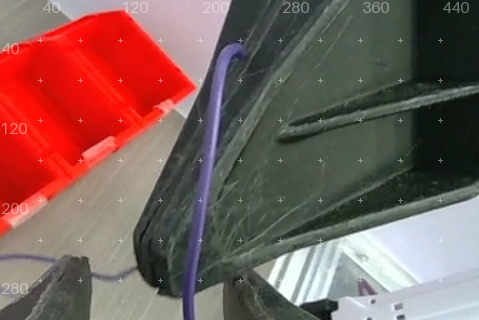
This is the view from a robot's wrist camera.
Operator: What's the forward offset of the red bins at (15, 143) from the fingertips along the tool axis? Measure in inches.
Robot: 12 inches.
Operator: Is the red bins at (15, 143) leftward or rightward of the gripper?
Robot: Left.
